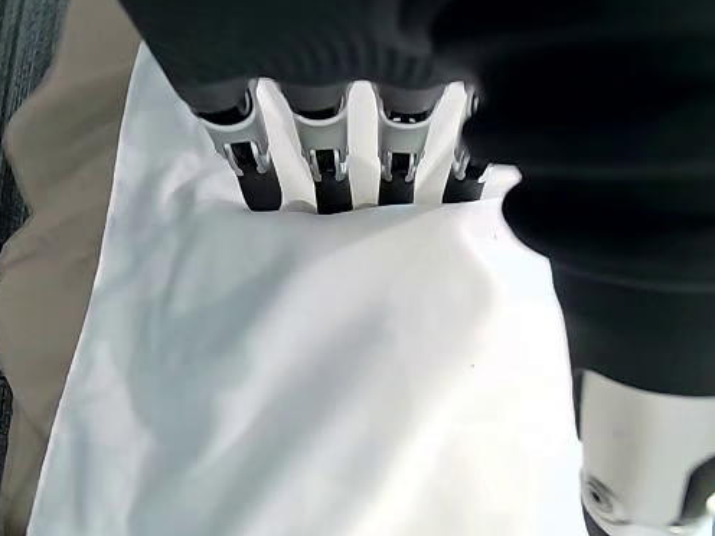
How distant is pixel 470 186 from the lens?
6.64 inches

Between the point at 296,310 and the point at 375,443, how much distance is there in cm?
5.6

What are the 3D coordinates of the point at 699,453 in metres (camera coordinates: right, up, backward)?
(0.051, -0.028, -0.061)

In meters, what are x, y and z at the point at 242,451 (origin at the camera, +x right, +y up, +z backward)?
(-0.040, -0.065, -0.157)

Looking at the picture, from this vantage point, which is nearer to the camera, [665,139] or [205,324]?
[665,139]

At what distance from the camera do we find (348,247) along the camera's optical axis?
174mm

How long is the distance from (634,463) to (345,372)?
107 mm

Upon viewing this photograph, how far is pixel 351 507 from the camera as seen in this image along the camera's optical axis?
14.9 centimetres

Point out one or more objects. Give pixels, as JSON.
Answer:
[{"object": "white cloth", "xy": [325, 425]}]

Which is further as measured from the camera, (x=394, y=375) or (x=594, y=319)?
(x=394, y=375)

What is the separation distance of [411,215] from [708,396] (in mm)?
128

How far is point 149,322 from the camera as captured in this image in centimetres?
17.6

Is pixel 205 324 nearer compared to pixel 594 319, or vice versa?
pixel 594 319

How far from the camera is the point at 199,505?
15.3 centimetres

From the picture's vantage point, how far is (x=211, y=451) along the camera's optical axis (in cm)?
15.8

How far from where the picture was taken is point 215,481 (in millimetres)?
154

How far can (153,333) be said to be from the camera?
0.573 feet

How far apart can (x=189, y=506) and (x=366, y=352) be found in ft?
0.266
